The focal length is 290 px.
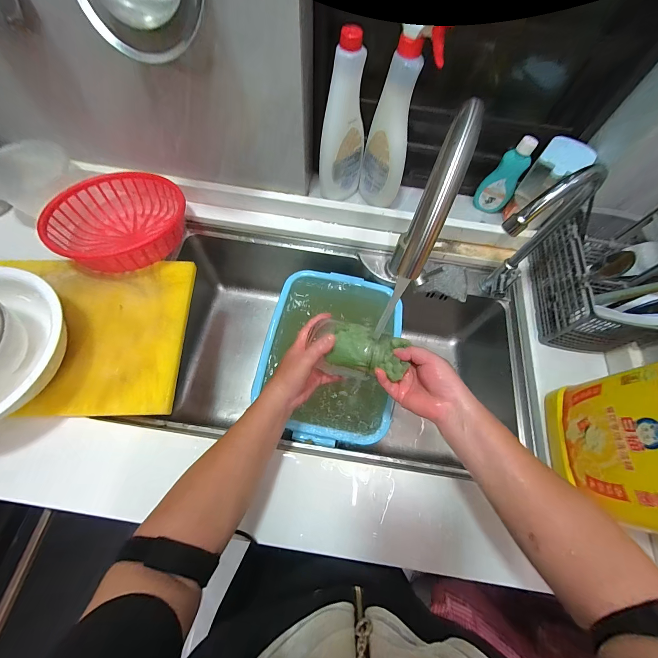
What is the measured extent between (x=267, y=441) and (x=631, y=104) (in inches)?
28.84

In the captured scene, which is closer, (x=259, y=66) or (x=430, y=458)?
(x=259, y=66)

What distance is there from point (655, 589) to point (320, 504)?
329 millimetres

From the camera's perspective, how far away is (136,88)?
460mm

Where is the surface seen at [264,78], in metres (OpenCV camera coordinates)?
(-0.094, -0.365, 0.425)

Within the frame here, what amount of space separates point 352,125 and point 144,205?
1.521 feet

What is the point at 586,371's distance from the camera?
1.629ft

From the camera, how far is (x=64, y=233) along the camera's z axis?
54.9 cm

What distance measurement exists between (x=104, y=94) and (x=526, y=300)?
0.839m

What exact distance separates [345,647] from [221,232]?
2.229ft

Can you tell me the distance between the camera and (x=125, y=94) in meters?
0.472

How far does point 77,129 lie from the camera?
532mm

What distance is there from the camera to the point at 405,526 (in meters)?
0.425

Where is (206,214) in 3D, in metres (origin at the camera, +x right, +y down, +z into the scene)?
(-0.265, -0.249, 0.635)

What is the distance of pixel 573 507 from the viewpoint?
0.267 meters

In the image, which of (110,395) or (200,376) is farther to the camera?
(200,376)

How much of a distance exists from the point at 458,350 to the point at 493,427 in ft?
1.570

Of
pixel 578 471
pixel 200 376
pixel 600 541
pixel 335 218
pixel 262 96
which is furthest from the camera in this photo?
pixel 200 376

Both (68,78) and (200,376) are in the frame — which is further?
(200,376)

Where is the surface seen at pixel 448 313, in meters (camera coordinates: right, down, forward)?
(0.312, -0.040, 0.765)

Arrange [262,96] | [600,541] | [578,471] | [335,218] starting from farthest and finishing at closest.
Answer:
[335,218] > [262,96] > [578,471] > [600,541]

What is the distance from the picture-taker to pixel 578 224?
491mm

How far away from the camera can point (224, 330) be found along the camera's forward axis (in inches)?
30.20
